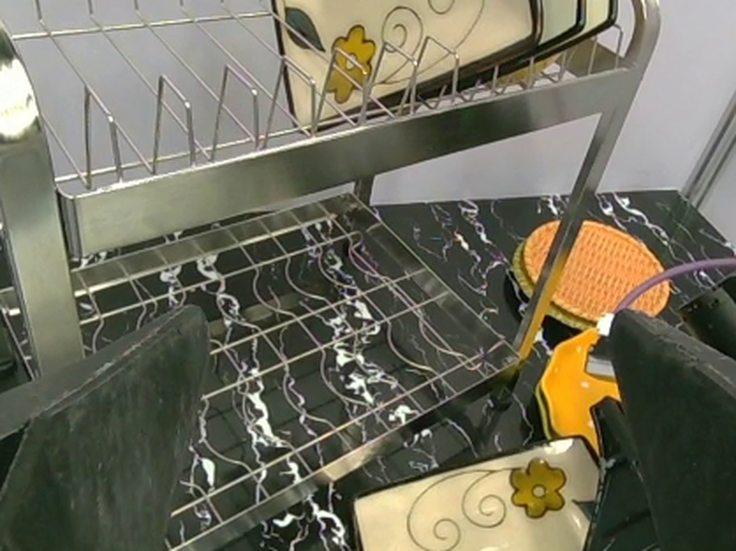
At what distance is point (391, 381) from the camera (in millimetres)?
686

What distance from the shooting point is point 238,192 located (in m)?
0.298

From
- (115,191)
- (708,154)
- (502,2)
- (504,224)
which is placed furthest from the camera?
(708,154)

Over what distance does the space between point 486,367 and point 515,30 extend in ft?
1.460

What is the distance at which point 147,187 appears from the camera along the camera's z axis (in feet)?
0.886

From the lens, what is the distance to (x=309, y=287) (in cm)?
76.4

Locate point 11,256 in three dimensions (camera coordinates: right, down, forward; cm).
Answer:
(-13.2, -0.8, 26.5)

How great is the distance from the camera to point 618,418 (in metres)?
0.468

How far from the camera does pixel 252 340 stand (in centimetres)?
69.7

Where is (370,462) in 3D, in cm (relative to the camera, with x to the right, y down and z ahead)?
(0.4, 16.4, 61.7)

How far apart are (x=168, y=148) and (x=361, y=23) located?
395 mm

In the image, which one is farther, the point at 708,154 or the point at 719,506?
the point at 708,154

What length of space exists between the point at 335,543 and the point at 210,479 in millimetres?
116

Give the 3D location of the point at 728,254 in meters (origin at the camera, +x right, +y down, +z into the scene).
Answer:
(0.514, -0.030, 0.938)

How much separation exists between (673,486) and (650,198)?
3.245ft

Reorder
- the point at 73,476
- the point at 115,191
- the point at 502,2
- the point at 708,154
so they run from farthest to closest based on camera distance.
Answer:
the point at 708,154 → the point at 502,2 → the point at 115,191 → the point at 73,476

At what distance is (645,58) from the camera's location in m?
0.440

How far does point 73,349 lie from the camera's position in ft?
1.002

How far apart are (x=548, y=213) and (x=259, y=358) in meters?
0.469

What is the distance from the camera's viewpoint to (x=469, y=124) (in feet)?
1.195

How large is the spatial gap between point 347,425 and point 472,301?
0.229 meters

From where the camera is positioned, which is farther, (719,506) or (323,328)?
(323,328)

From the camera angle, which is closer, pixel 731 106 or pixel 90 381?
pixel 90 381
